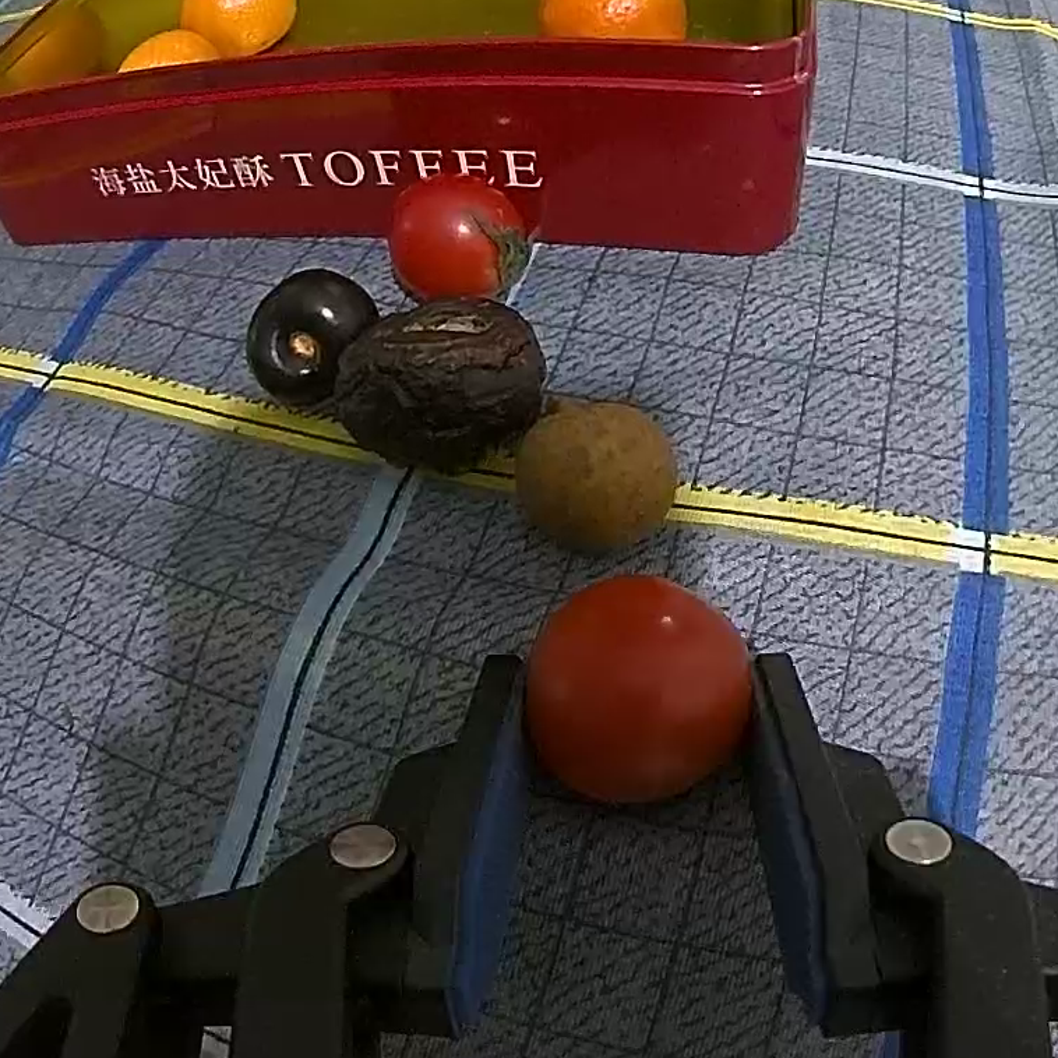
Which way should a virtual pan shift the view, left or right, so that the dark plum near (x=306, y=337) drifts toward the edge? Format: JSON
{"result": "right"}

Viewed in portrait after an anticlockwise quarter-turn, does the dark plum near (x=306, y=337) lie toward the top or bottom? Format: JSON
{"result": "bottom"}

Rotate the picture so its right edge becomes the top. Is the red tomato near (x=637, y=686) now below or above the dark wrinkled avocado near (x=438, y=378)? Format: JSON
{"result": "above"}

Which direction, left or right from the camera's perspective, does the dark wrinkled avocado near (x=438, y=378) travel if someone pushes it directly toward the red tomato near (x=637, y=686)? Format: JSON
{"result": "right"}

